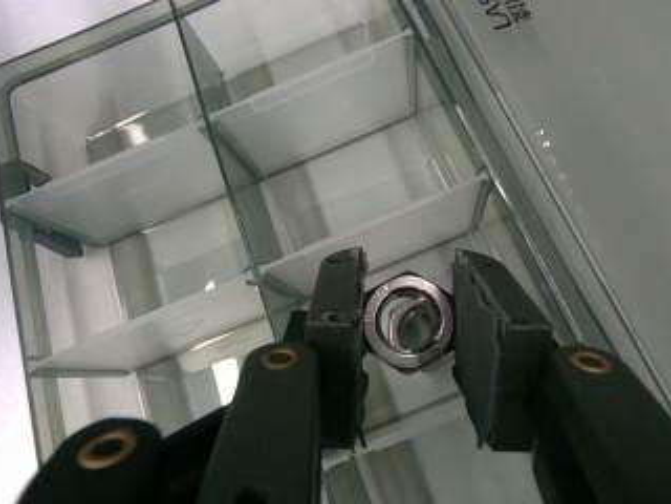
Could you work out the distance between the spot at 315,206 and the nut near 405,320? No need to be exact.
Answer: Approximately 7 cm.
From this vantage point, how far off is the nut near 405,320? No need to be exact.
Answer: That's 11 cm.
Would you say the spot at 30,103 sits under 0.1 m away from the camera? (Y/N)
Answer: N.
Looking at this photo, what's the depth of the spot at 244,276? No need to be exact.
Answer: About 12 cm.
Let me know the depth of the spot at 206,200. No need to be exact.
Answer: About 17 cm from the camera.
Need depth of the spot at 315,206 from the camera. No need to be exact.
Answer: Roughly 16 cm from the viewpoint.
